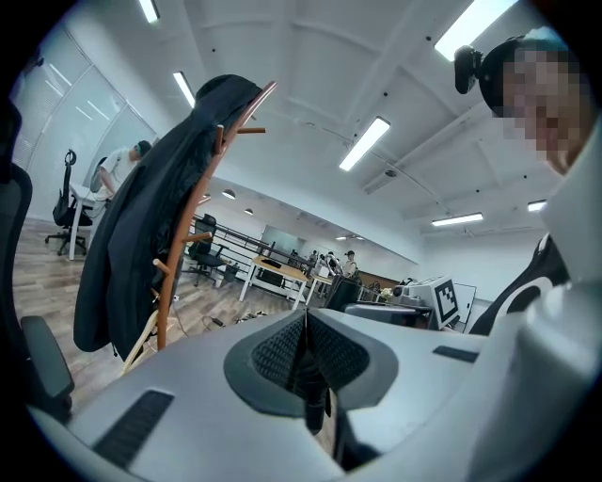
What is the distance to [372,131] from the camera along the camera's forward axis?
4.640ft

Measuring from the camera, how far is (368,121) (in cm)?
193.3

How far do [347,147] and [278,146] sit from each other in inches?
74.38

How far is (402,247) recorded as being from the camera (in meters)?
3.768

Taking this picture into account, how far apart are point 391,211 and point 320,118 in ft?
10.245

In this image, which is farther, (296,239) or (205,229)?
(296,239)

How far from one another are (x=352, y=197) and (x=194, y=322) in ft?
13.088

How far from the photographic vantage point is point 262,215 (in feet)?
14.574

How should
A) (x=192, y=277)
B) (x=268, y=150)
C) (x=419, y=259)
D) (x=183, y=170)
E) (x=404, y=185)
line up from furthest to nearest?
(x=419, y=259)
(x=268, y=150)
(x=404, y=185)
(x=192, y=277)
(x=183, y=170)

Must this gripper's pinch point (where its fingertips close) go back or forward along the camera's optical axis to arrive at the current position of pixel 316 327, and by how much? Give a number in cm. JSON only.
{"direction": "back", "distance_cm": 2.1}

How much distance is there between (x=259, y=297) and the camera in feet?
8.666

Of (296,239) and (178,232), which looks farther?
(296,239)

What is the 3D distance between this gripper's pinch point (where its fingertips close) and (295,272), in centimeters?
268.0

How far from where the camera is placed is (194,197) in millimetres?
345

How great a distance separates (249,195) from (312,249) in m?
2.741

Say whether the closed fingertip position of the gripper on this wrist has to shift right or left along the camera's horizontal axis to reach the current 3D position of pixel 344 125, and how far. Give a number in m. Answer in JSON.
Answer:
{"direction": "right", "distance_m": 0.786}

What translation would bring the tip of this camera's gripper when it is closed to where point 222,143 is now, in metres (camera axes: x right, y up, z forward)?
(-0.255, 0.350, 0.244)

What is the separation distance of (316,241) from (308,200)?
4.967 feet

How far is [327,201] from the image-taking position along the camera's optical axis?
3497 millimetres

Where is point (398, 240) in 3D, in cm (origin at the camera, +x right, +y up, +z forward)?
(283.8, -2.6, 376.1)

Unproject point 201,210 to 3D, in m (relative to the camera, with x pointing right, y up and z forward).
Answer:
(-3.550, 1.031, 4.339)

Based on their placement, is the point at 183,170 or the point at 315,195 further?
the point at 315,195

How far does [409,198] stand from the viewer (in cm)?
314.6

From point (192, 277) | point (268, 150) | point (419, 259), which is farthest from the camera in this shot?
point (419, 259)

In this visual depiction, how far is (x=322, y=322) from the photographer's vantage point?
0.275 ft

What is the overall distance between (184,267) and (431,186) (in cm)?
542.1

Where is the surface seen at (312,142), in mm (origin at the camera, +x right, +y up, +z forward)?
(230, 2230, 2889)
